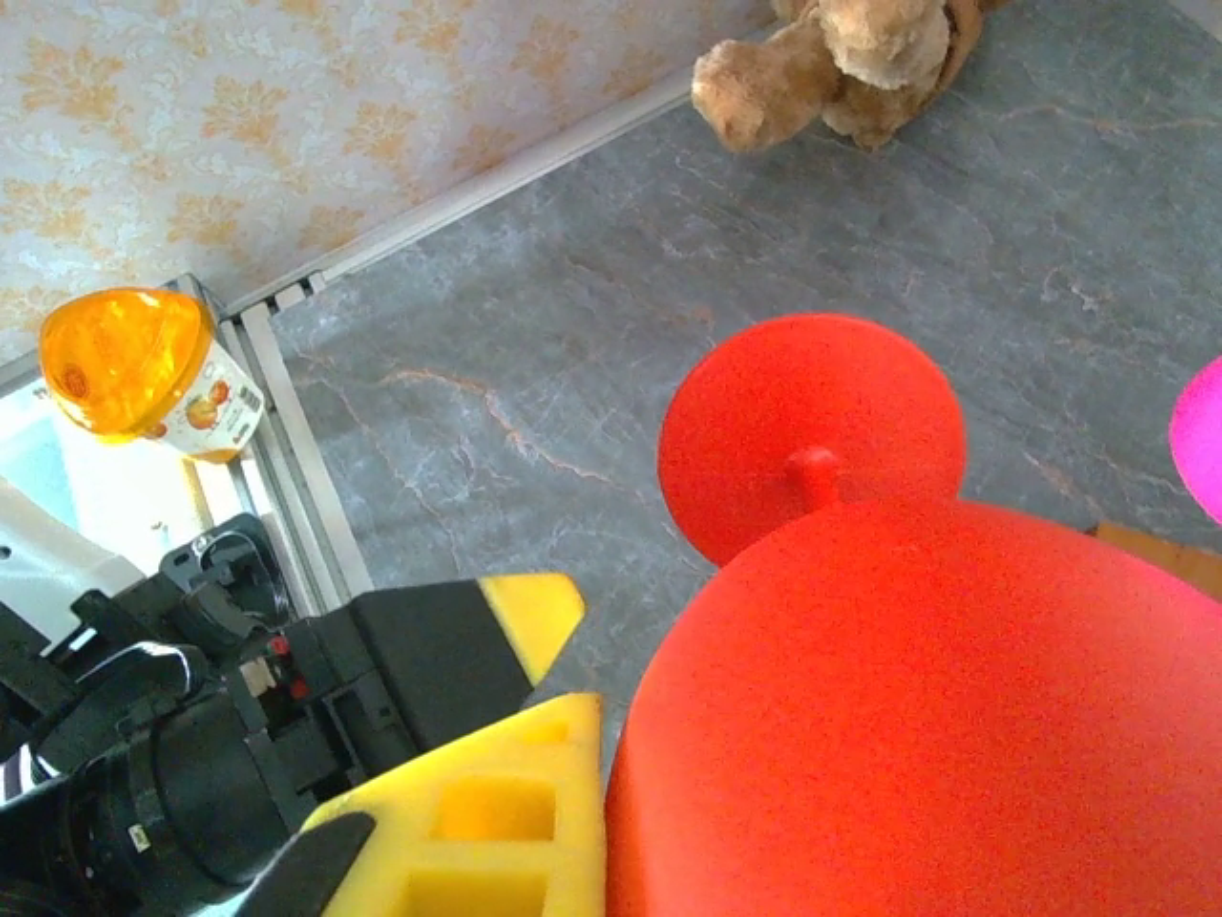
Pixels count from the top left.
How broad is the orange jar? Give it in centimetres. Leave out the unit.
8.5
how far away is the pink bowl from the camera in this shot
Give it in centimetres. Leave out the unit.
25.3
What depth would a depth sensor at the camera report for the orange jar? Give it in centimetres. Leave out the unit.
42.1
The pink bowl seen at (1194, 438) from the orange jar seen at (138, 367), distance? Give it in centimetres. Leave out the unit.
50.1
